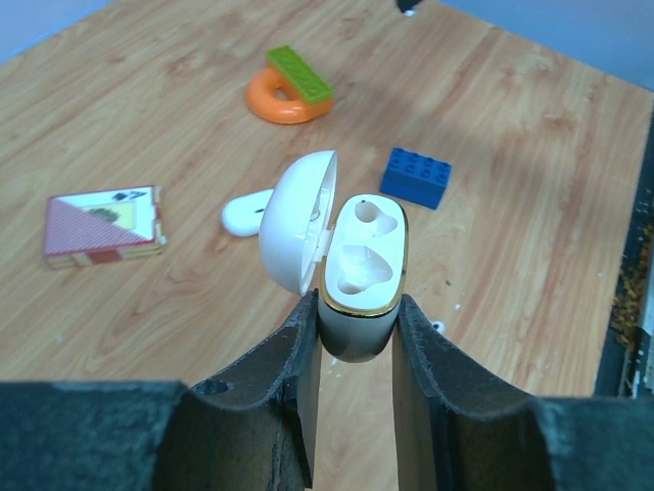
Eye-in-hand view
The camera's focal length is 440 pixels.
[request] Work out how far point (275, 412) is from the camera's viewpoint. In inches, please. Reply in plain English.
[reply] Roughly 2.7 inches from the viewpoint.
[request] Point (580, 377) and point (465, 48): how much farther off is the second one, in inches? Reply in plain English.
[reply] That's about 9.8 inches.
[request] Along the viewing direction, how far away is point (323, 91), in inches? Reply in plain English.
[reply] Somewhere near 19.8 inches.
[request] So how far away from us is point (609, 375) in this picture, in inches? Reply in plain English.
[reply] Close to 15.3 inches.
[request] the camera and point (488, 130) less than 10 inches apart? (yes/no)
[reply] no
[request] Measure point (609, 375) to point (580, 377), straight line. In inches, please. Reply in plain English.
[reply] Just about 1.6 inches.
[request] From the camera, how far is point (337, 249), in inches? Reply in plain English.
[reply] About 4.8 inches.
